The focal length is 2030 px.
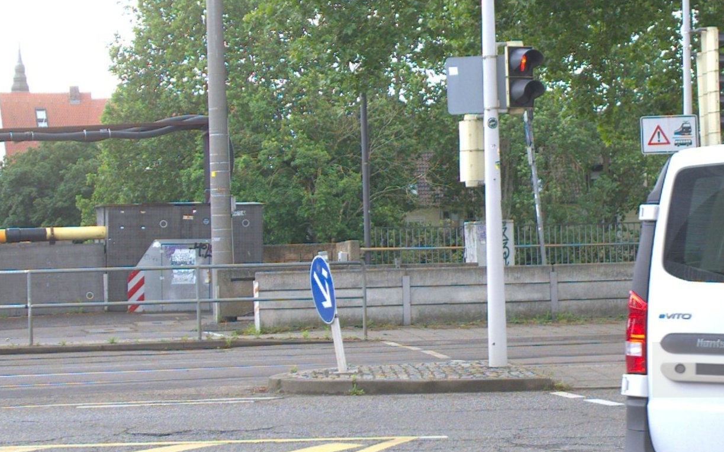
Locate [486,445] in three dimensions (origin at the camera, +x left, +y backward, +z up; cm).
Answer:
(-82, -1338, -144)

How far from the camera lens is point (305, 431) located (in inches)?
567

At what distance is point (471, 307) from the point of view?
92.8 feet

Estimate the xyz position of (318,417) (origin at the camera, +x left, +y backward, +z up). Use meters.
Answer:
(0.33, -15.37, -1.45)

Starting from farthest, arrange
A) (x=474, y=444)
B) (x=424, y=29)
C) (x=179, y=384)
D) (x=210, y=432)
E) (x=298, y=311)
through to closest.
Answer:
(x=424, y=29)
(x=298, y=311)
(x=179, y=384)
(x=210, y=432)
(x=474, y=444)

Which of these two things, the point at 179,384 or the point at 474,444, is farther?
the point at 179,384

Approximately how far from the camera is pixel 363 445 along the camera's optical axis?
13405 mm

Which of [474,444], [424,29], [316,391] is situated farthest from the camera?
[424,29]

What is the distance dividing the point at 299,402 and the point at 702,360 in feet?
28.1

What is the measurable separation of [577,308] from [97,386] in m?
11.2

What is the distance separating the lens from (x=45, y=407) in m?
16.9

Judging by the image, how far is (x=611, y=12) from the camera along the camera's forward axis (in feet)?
135

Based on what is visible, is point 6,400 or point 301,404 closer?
point 301,404

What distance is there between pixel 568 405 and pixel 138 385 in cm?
447

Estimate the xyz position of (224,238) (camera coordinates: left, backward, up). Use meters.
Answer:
(2.37, -34.89, -0.22)

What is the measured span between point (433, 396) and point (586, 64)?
2642cm

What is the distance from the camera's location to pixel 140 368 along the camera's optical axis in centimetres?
2113

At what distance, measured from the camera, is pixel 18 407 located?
16.9m

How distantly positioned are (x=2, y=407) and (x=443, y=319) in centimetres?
1211

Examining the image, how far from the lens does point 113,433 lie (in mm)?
14495

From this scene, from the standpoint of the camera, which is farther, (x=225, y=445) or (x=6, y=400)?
(x=6, y=400)

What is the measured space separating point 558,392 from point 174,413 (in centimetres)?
321

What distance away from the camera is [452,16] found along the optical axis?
34617 millimetres
